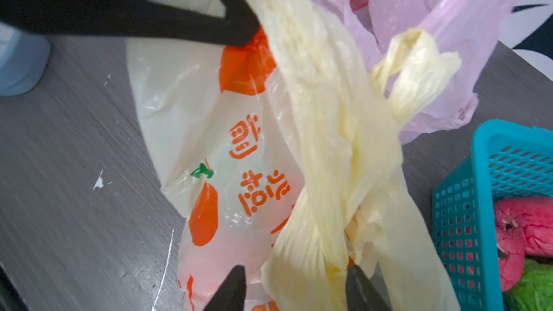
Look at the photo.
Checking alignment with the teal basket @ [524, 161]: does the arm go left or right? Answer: Right for the teal basket @ [524, 161].
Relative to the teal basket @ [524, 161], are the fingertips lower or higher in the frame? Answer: The fingertips are lower in the frame.
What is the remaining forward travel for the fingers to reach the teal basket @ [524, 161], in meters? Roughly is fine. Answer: About 0.12 meters along the axis.
